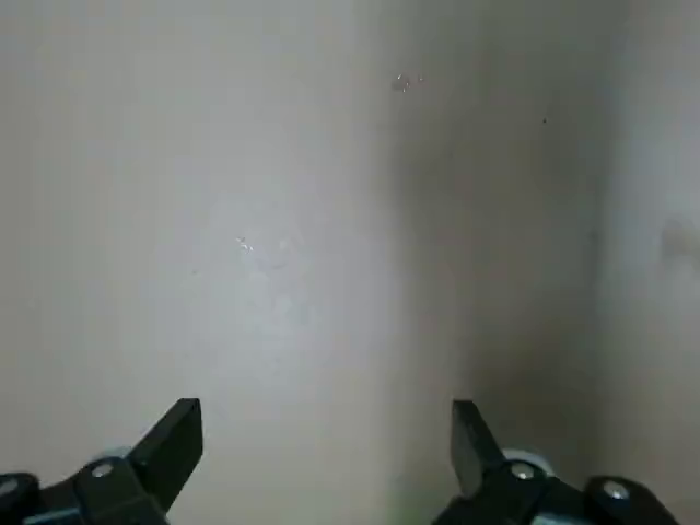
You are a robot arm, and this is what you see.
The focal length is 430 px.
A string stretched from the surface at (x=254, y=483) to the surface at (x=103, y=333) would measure 30.1 cm.
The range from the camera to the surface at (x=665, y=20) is 48.0 cm.
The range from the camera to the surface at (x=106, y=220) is 52.8 cm.
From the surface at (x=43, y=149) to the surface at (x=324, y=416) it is 49.0 cm.
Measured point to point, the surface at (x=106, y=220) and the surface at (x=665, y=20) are 70.1 cm apart.
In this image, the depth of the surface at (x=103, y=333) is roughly 56.2 cm.
